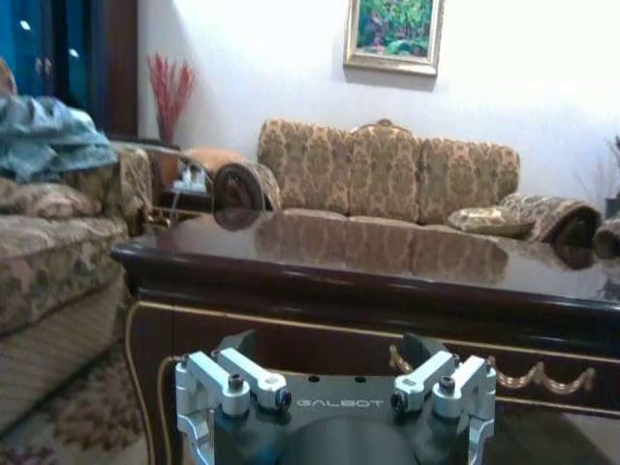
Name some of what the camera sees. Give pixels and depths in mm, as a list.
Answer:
- table (387, 281): 677 mm

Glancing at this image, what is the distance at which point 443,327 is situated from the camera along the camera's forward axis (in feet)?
2.317

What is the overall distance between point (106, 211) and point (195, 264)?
86.6cm

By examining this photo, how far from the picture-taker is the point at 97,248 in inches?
42.87

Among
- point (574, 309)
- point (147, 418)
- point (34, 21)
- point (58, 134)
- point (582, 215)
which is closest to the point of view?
point (574, 309)

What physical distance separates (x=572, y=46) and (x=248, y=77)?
2.714 metres

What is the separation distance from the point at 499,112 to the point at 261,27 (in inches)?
82.85

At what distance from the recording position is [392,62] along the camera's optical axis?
265.2 centimetres

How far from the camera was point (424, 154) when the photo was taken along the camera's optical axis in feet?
8.029

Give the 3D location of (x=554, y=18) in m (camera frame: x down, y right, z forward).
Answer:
(-1.326, 1.991, 2.577)

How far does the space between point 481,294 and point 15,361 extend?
4.179ft

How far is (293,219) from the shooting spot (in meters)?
1.349

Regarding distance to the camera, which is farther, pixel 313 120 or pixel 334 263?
pixel 313 120

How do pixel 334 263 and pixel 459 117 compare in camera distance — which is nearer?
pixel 334 263

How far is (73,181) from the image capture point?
1.236 meters

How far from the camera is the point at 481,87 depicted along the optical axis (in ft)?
8.698

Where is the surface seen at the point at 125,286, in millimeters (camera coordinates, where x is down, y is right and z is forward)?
(160, -760, 1266)

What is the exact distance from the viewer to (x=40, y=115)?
119.4cm
